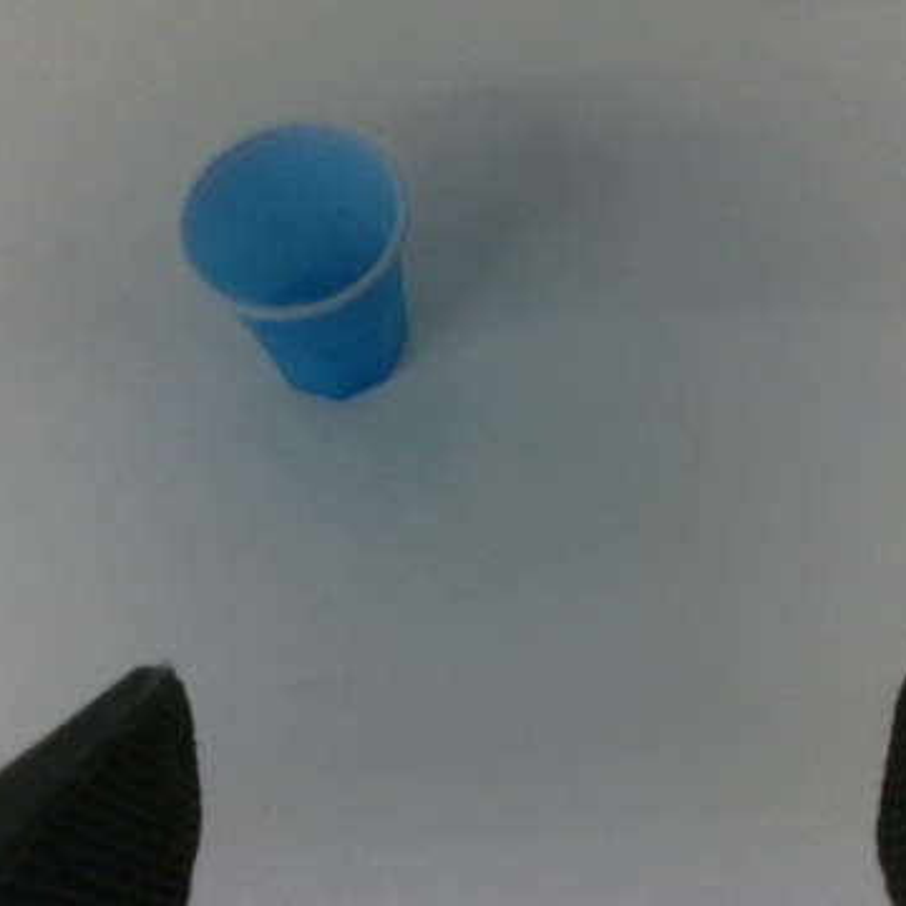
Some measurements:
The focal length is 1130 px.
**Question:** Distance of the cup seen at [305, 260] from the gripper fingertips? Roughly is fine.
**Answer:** 29 cm

